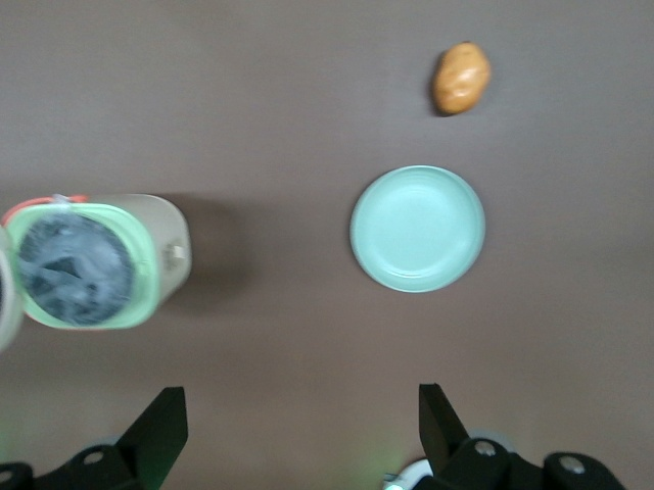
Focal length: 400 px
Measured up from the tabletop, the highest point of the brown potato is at 55 millimetres.
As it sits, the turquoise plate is 24 millimetres tall.
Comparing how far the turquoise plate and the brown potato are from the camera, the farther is the turquoise plate.
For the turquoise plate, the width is 203 millimetres.
